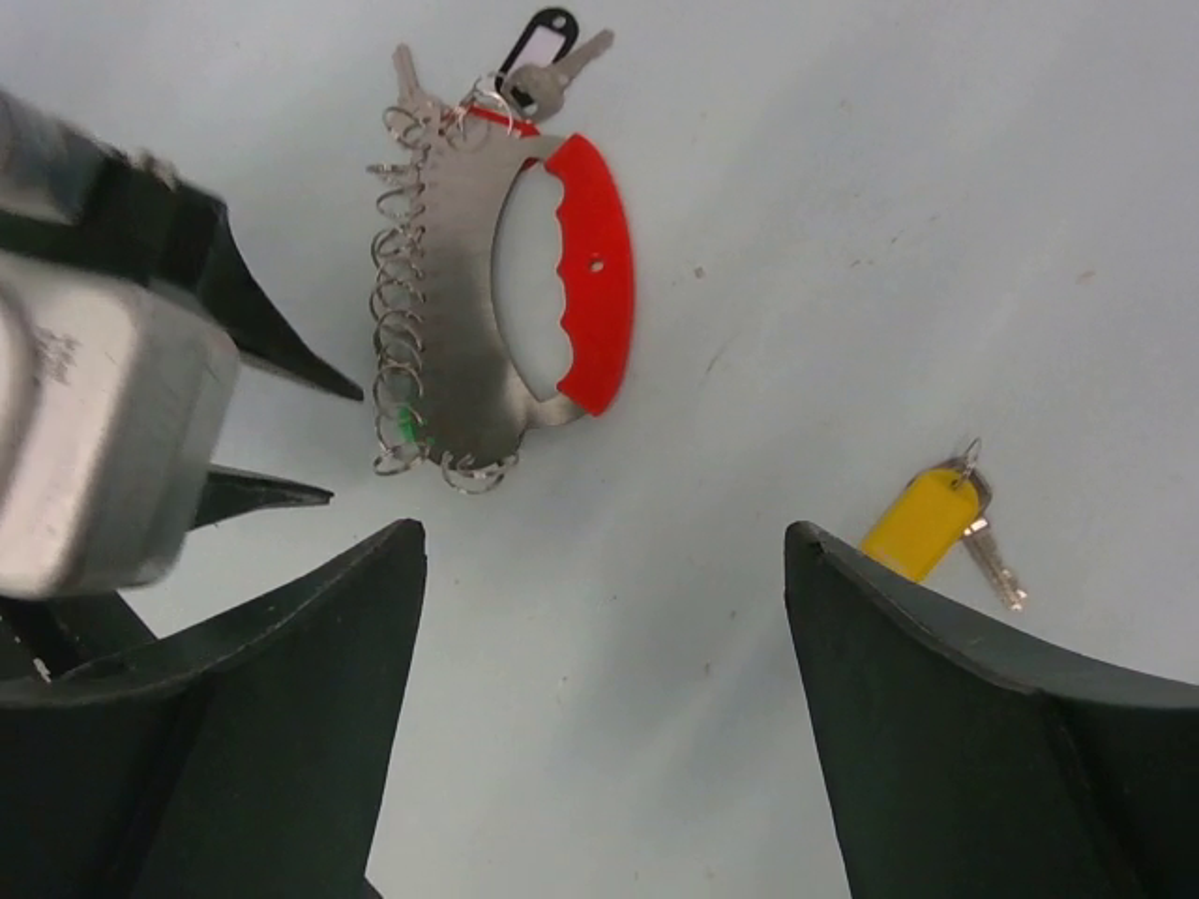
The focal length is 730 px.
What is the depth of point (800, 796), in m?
0.231
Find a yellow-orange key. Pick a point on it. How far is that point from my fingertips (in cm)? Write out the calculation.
Where the fingertips would meet: pixel (596, 527), depth ≈ 14.9 cm
Yellow-orange key: pixel (930, 515), depth ≈ 23.6 cm
Ahead = object depth - fingertip depth = 23.6 - 14.9 = 8.7 cm
Right of the fingertips ≈ 10.9 cm
Down from the fingertips ≈ 0.6 cm
Total distance = sqrt(ahead^2 + right^2 + down^2) = sqrt(8.7^2 + 10.9^2 + 0.6^2) = 14.0 cm
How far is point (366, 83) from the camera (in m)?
0.327
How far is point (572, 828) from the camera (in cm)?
24.3
